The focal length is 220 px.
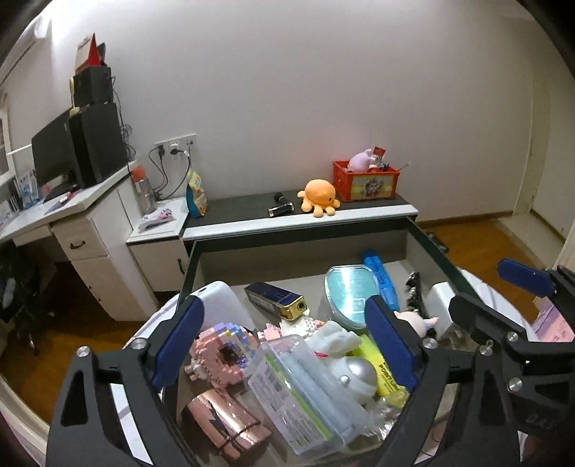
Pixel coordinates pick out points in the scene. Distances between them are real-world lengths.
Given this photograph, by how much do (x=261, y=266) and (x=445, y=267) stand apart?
0.704 feet

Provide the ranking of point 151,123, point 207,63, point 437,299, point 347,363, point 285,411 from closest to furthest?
point 285,411 → point 347,363 → point 437,299 → point 207,63 → point 151,123

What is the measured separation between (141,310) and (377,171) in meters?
1.412

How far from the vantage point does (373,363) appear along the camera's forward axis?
15.0cm

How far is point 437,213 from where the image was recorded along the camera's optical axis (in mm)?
1501

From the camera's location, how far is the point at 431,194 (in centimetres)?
139.2

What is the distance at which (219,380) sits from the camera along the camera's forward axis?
0.451 ft

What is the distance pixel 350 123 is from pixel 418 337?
4.056 feet

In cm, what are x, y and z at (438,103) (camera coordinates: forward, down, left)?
(100.3, -88.8, -104.8)

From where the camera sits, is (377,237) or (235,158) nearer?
(377,237)

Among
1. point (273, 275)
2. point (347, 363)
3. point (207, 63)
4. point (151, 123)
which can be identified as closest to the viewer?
point (347, 363)

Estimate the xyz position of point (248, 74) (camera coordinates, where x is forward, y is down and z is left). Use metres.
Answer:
(0.858, -0.785, 0.161)

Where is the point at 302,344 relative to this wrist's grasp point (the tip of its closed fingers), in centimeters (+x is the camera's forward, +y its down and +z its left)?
(0.9, 3.9, -1.4)

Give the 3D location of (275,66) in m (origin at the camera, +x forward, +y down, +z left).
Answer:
(0.851, -0.829, 0.033)

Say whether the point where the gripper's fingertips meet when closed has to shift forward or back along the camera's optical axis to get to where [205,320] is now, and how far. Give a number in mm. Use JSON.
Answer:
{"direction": "forward", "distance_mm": 29}

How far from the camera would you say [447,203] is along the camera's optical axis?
1465 mm

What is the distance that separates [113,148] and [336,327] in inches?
46.33

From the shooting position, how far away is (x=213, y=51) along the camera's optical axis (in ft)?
2.474

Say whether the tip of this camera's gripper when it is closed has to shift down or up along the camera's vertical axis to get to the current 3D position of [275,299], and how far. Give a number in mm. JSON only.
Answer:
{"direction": "down", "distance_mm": 21}

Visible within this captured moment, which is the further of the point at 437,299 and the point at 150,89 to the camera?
the point at 150,89

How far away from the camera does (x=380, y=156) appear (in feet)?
3.797

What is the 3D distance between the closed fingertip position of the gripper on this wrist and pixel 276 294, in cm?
7.0

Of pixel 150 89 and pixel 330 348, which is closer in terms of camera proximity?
pixel 330 348

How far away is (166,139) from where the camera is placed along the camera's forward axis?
966 millimetres

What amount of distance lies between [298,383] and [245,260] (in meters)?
0.165

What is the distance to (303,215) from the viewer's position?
3.206 ft

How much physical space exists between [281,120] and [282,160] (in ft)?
0.717
